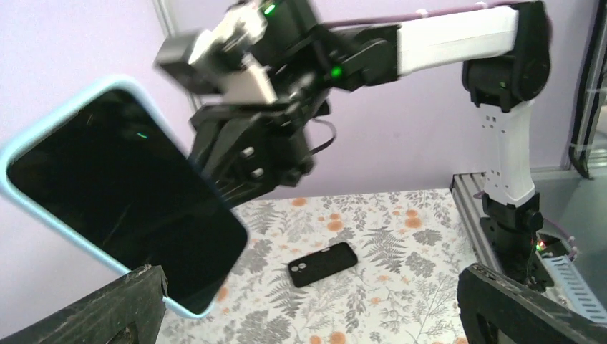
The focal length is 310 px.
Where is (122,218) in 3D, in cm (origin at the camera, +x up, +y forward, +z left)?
(-2.5, 16.1, 9.5)

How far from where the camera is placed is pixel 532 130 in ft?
2.637

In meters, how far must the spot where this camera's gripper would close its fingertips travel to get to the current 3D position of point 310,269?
0.623

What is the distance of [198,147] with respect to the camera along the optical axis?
234 mm

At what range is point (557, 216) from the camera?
683 millimetres

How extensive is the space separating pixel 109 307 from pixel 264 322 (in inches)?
23.08

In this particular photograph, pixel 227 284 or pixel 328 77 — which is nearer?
pixel 328 77

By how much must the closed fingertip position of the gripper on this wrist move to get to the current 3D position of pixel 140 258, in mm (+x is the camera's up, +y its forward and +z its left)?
(-14, 76, 93)

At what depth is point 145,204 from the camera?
0.172m

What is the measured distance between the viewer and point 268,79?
0.292 meters

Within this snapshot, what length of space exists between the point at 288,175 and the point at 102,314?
0.626 ft

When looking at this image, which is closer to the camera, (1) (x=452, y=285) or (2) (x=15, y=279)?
(2) (x=15, y=279)

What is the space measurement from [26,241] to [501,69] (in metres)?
0.732

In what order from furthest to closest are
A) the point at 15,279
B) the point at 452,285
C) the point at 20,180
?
the point at 452,285
the point at 15,279
the point at 20,180

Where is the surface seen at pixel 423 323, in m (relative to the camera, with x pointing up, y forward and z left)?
(-0.263, 0.531, -0.205)

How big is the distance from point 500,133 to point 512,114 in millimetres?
38

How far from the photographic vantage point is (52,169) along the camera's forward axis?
134 millimetres

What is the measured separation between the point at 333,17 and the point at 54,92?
0.611 meters

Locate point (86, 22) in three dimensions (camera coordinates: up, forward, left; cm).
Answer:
(29.6, 61.2, 43.5)

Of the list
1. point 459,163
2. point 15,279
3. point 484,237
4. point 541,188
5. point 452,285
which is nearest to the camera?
point 15,279

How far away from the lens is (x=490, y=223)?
69.2 centimetres

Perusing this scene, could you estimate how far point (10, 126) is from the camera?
1.566 feet

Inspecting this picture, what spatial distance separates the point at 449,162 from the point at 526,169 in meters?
0.405

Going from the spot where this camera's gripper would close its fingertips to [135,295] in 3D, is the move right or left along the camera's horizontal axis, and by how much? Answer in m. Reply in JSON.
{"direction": "left", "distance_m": 0.046}

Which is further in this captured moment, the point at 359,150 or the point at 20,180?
the point at 359,150

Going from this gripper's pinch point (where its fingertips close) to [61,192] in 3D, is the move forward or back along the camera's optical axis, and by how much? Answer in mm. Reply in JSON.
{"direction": "forward", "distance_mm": 42}

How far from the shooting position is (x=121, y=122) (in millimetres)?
158
